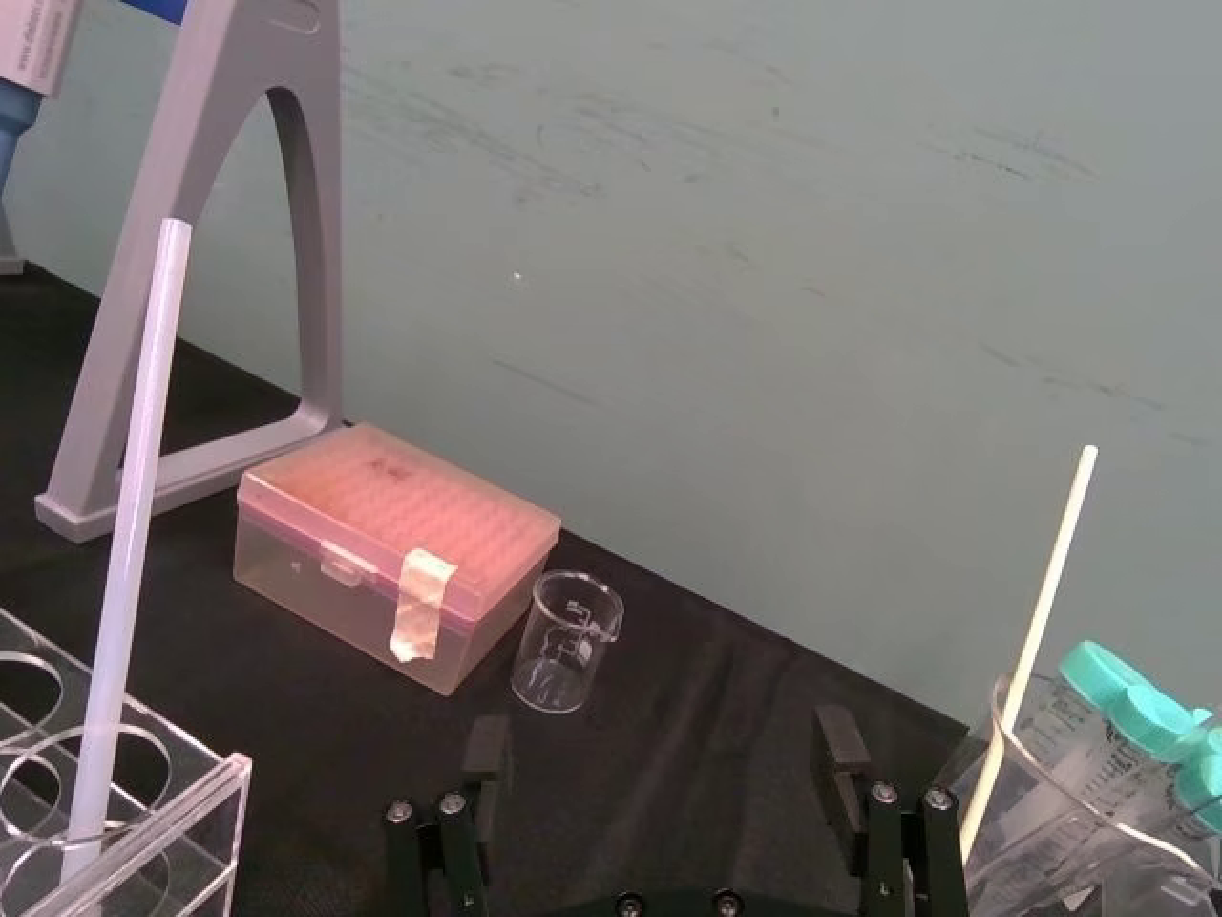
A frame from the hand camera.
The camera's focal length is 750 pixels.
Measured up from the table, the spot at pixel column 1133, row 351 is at eight inches.
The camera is nine inches above the table.
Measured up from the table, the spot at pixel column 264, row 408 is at zero inches.
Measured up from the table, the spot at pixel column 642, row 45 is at eleven inches.
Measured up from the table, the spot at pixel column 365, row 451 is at two inches.
